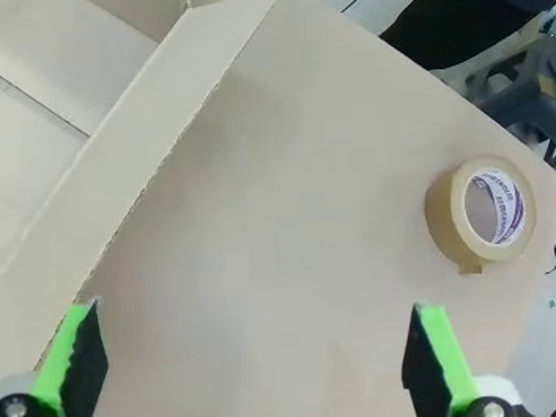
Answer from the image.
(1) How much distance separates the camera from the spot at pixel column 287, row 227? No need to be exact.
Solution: 21 in
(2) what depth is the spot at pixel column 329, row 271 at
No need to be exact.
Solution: 21 in
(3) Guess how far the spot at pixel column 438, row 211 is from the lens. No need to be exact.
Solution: 22 in
